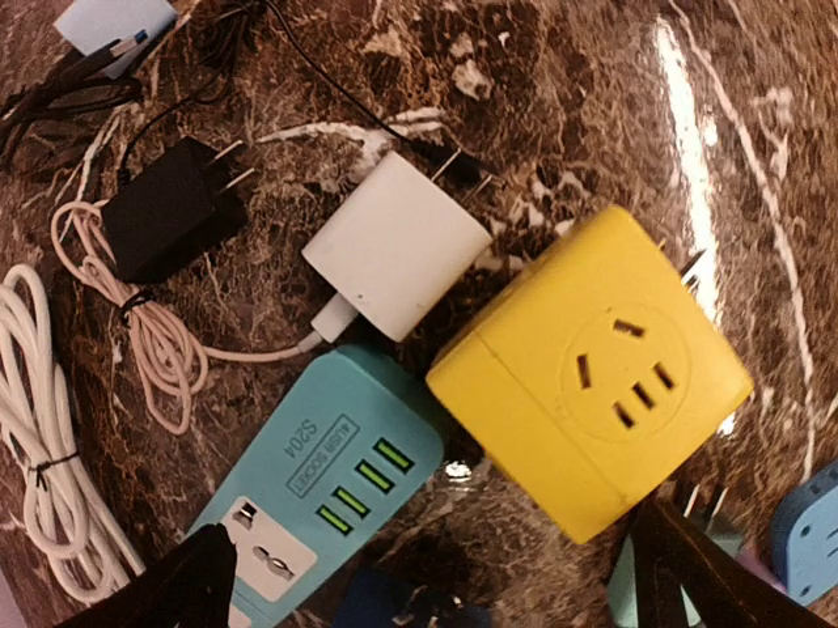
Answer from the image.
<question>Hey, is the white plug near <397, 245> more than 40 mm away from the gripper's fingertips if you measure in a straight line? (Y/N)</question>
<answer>Y</answer>
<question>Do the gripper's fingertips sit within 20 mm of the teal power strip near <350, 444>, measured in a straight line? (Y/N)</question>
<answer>N</answer>
